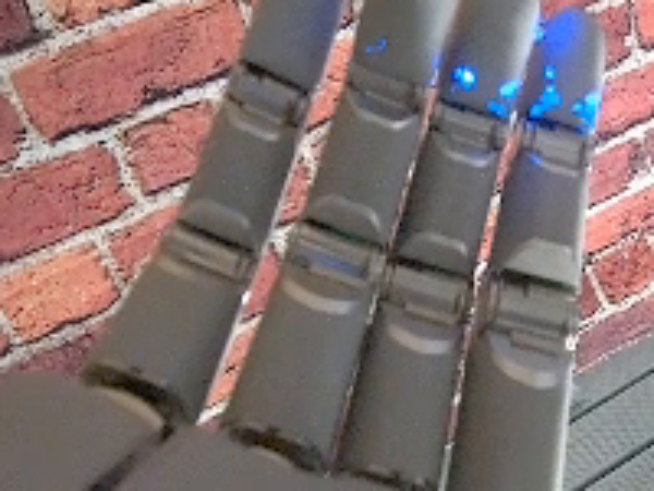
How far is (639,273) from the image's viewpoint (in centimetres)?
85.3

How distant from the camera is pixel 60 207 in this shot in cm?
65.0

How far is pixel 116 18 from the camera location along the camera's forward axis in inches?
24.31

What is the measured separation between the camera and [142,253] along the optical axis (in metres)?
0.679

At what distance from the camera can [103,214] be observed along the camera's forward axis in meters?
0.660

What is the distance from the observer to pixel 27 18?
1.973 feet

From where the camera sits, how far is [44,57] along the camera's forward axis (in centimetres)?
61.3

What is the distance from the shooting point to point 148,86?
63.9 centimetres

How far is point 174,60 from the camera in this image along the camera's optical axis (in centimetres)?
63.7

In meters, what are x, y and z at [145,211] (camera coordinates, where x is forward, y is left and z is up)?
(0.669, 0.149, 0.025)
